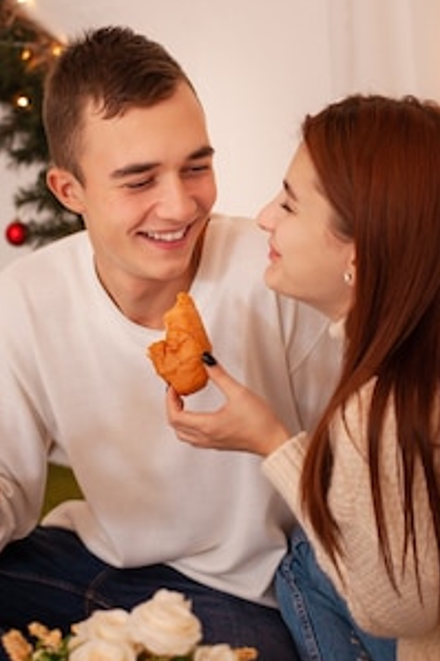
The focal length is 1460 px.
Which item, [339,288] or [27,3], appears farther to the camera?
[27,3]

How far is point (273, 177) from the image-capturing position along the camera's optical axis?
13.0 feet

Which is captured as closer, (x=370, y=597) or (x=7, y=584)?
(x=370, y=597)

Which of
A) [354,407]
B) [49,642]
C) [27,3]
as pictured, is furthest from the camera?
[27,3]

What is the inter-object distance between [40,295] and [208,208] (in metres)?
0.36

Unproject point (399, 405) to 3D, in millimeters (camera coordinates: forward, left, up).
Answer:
(1911, -234, -98)

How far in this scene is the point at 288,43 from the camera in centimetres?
384

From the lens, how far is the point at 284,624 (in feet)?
8.67

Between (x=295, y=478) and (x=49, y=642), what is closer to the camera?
(x=49, y=642)

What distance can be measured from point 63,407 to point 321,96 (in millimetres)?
1435

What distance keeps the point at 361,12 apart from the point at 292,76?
507 mm

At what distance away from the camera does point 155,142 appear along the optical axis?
2.50m

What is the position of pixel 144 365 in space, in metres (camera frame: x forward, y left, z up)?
(2.67, 0.14, -0.06)

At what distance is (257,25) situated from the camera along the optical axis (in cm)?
390

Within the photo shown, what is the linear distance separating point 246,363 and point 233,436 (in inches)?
16.8

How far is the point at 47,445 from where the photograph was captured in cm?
277

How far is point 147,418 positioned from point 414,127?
2.94 feet

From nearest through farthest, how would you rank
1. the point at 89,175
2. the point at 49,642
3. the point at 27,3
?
the point at 49,642 → the point at 89,175 → the point at 27,3

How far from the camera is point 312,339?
2716 mm

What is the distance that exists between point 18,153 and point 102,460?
1906 mm

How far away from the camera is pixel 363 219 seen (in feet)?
6.58

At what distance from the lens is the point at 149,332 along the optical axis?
2.65m

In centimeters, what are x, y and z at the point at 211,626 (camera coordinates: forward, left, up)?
(257, 2, -52)
